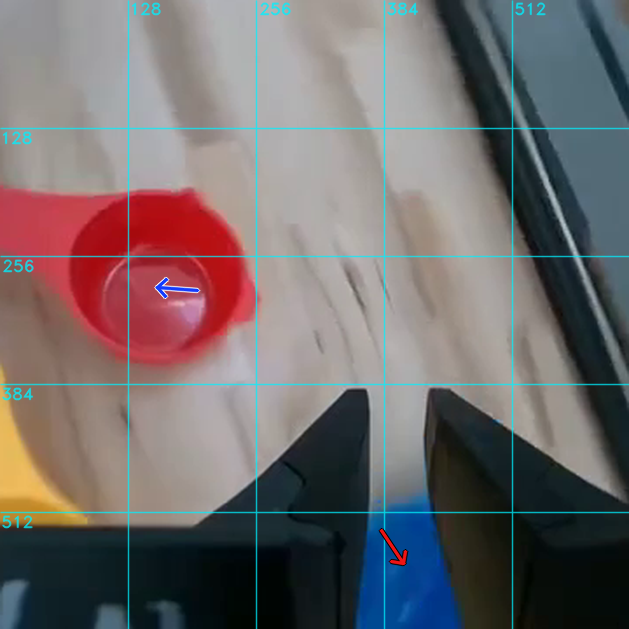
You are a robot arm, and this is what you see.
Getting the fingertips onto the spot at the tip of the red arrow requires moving 0.019 m to the right, 0.172 m down and 0.139 m forward.
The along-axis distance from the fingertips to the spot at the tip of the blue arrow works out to 0.216 m.
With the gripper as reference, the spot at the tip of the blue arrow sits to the left.
